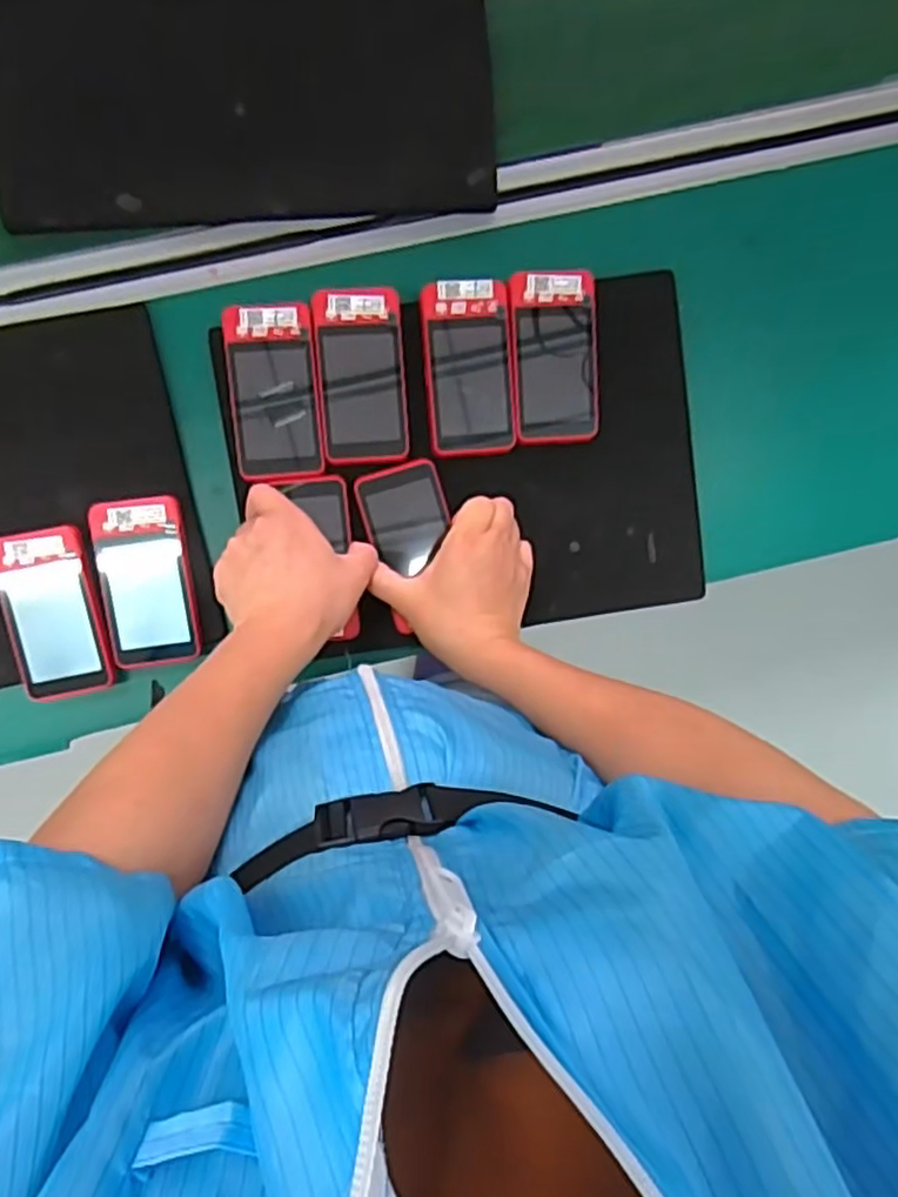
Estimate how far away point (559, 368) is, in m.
0.575
